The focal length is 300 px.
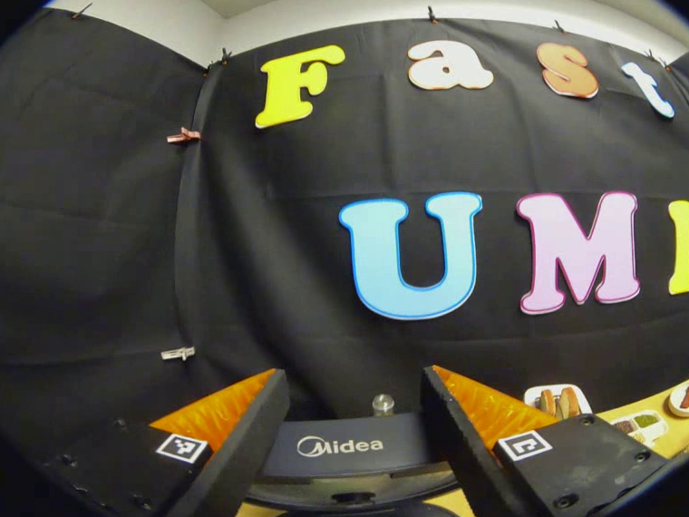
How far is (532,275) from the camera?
0.579m

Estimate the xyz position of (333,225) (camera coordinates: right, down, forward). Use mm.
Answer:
(-28, -92, 705)

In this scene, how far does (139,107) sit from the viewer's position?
0.622 metres

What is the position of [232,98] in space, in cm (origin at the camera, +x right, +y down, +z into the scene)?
(-39.2, -61.9, 80.1)

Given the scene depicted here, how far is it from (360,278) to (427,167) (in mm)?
353

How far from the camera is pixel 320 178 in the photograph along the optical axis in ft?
2.359

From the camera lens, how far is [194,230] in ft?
2.533

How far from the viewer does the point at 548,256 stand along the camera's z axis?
56.4 centimetres

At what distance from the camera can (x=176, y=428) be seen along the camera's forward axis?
0.273 feet

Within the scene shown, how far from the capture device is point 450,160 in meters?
0.651

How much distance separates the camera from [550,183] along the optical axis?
569mm

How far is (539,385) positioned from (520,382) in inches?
2.28

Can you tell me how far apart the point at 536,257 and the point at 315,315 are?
559 millimetres

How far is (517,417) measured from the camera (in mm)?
84

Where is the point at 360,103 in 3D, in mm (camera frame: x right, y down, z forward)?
(42, -495, 711)

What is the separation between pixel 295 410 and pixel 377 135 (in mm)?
872

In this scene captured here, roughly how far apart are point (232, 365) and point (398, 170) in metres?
0.746

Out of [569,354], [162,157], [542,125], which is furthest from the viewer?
[162,157]

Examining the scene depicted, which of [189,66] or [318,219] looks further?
[189,66]

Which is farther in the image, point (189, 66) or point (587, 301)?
point (189, 66)

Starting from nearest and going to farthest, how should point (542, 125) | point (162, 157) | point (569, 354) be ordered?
point (569, 354), point (542, 125), point (162, 157)

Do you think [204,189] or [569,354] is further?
[204,189]

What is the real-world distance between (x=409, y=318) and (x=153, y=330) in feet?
2.235
